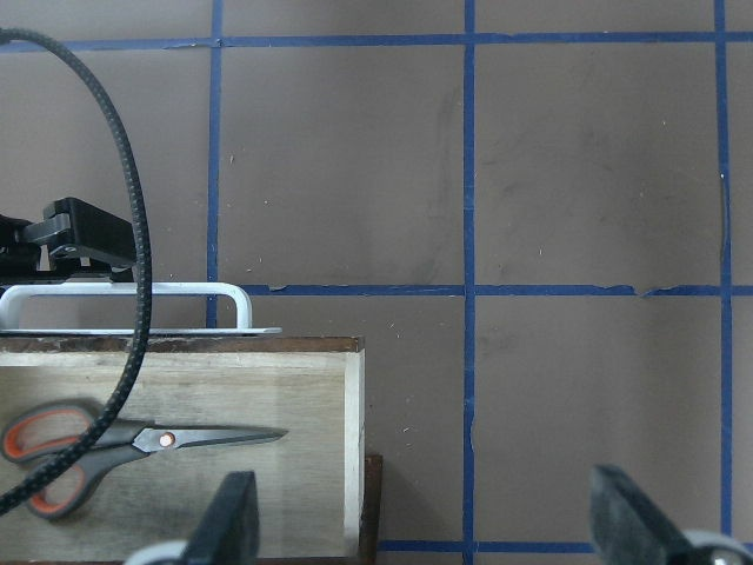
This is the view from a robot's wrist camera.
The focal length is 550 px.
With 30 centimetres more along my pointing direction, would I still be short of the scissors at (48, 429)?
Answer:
no
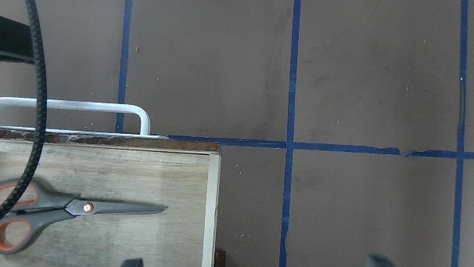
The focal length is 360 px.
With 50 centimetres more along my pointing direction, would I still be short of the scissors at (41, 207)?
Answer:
no
